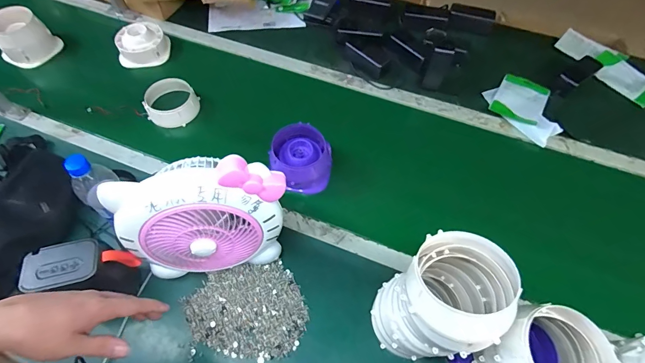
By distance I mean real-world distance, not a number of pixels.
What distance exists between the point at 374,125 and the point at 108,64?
0.751m

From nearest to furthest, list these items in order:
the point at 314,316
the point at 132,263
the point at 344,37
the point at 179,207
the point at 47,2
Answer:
1. the point at 179,207
2. the point at 132,263
3. the point at 314,316
4. the point at 344,37
5. the point at 47,2

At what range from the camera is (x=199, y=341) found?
588 millimetres

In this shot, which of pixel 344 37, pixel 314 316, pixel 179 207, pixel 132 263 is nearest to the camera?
pixel 179 207

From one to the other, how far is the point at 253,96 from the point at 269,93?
0.146 ft

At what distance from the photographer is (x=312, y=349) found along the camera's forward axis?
609 mm

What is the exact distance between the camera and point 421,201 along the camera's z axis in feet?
2.770

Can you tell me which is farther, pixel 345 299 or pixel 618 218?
pixel 618 218

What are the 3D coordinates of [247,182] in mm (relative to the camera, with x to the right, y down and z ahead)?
(-107, 1, 481)

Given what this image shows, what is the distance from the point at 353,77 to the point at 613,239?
69.3 centimetres

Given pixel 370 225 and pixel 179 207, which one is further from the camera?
pixel 370 225

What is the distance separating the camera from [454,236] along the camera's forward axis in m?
0.445

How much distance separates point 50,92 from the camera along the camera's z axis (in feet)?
3.160

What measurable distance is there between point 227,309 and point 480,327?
0.413 m

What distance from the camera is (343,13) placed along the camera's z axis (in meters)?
1.008

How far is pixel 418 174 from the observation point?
2.814ft

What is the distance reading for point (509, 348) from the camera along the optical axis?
433 millimetres

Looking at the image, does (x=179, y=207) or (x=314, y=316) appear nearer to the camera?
(x=179, y=207)

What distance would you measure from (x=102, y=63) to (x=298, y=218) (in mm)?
731

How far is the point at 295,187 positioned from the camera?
0.750m

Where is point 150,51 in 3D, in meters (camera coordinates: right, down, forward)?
(-0.464, -0.349, 0.900)

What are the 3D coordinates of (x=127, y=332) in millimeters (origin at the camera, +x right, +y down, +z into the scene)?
(-339, 263, 584)

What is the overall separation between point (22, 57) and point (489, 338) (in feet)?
3.910
